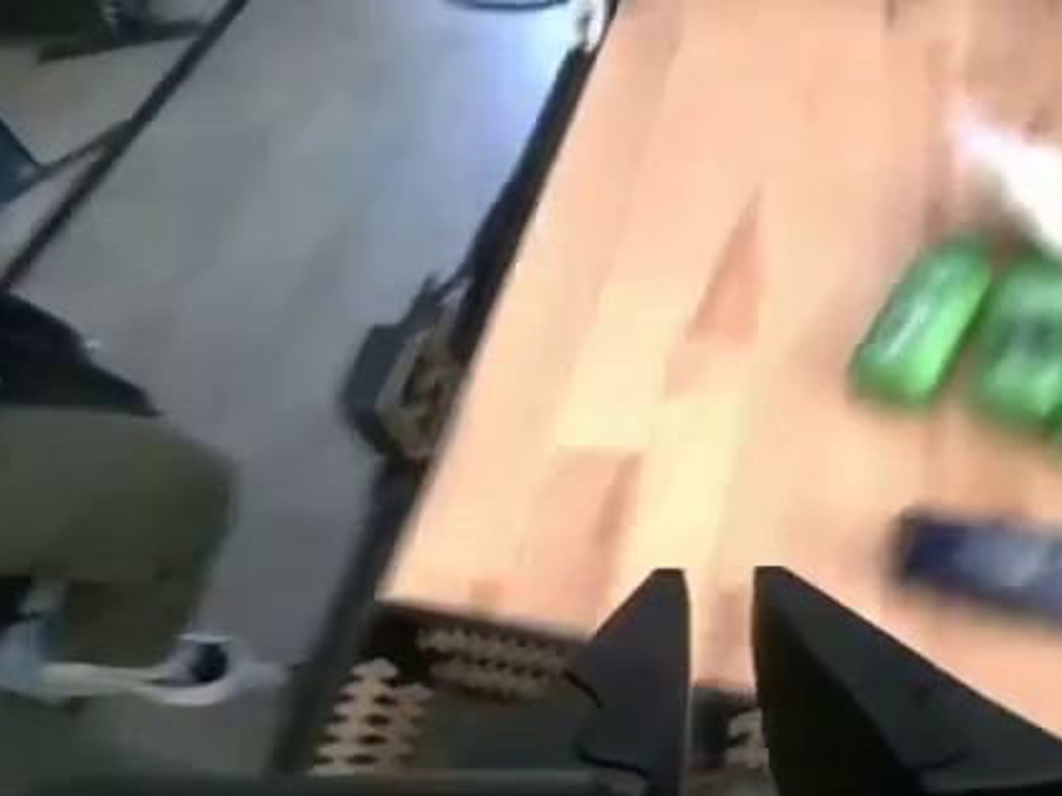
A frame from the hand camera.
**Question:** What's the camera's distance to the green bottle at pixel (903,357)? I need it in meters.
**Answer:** I'd estimate 0.358 m.

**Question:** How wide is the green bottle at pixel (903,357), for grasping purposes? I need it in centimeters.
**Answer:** My estimate is 3.8 cm.

